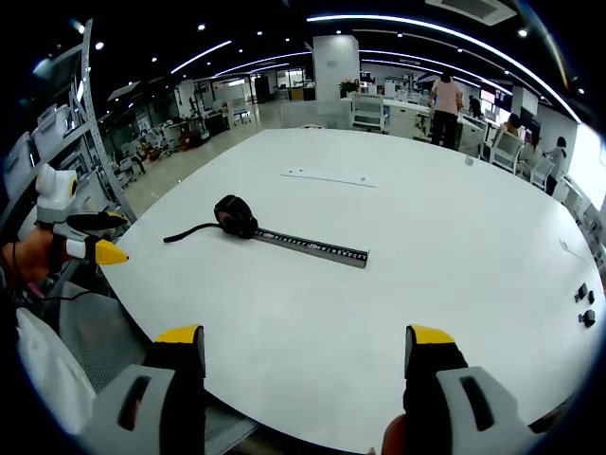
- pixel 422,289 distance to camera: 30cm.
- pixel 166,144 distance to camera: 392cm.
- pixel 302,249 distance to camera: 38cm.
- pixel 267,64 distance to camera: 448cm.
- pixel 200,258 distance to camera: 39cm.
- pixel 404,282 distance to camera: 31cm.
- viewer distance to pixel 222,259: 38cm.
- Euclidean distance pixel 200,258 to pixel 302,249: 22cm.
